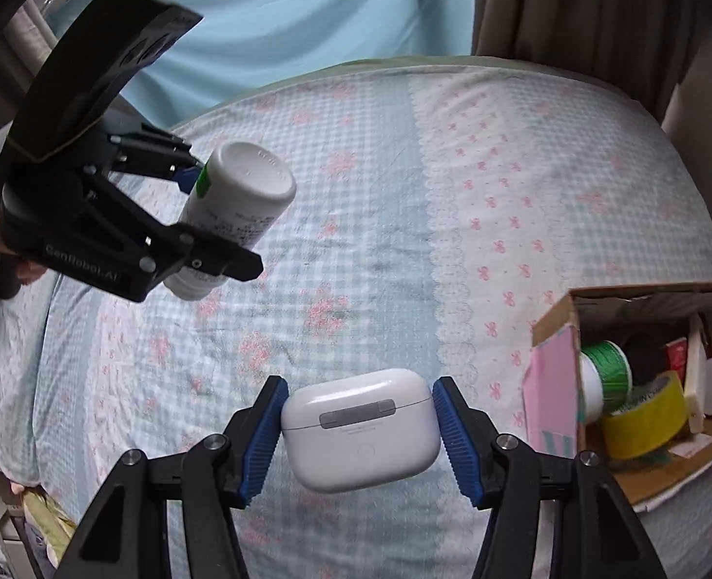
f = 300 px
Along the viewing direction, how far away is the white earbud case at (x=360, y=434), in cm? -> 8.8 cm, roughly.
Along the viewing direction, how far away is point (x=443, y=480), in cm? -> 23.0 cm, roughly.
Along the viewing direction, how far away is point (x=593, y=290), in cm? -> 17.5 cm, roughly.
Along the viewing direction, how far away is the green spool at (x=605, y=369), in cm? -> 16.8 cm, roughly.
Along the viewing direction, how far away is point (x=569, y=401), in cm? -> 16.6 cm, roughly.
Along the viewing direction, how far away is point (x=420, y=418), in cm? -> 9.2 cm, roughly.
